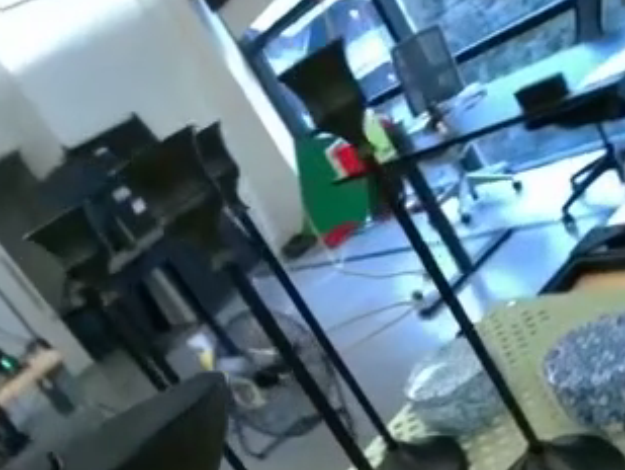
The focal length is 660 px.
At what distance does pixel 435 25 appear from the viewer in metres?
3.74

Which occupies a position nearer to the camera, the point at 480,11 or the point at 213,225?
the point at 213,225

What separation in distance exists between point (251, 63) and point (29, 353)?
2.64 metres

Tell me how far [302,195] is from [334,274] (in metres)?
0.73

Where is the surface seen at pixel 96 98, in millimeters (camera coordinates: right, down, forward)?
(-1500, -943, 4792)

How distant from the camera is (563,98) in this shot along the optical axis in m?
1.99

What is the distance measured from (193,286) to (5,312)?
207.6 cm

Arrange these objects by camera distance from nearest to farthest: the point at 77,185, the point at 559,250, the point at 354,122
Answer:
1. the point at 354,122
2. the point at 559,250
3. the point at 77,185

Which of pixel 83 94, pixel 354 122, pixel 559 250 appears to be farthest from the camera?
pixel 83 94

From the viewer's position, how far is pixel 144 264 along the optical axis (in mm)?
3459

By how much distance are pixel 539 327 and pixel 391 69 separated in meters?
3.67

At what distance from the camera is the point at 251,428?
2.91 meters

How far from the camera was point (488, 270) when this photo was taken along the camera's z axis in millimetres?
3286

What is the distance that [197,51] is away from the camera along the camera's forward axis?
4.98 metres

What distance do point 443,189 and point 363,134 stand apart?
4100mm

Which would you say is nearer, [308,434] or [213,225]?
[213,225]

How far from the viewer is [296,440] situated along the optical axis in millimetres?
2821

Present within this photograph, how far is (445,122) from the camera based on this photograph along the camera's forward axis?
2761 millimetres

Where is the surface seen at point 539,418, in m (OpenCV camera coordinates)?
(0.135, 0.109, 0.372)

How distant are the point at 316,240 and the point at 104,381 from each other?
1.88 metres

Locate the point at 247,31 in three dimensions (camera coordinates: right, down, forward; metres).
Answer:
(-0.435, -1.399, 4.709)

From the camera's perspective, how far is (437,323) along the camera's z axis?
9.957 ft

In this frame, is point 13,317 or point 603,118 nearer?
point 603,118
